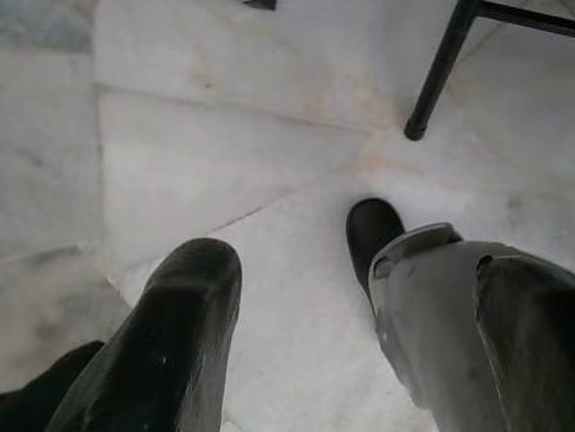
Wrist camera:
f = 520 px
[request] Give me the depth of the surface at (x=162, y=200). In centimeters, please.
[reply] Estimated at 65.8 centimeters.
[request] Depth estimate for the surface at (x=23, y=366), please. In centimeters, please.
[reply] 69.3 centimeters.
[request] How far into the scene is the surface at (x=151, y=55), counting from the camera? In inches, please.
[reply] 25.5 inches.
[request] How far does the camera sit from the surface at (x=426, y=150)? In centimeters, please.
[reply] It's roughly 62.7 centimeters from the lens.
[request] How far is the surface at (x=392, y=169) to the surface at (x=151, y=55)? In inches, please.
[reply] Around 12.9 inches.
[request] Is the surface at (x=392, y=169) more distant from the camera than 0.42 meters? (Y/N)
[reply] Y
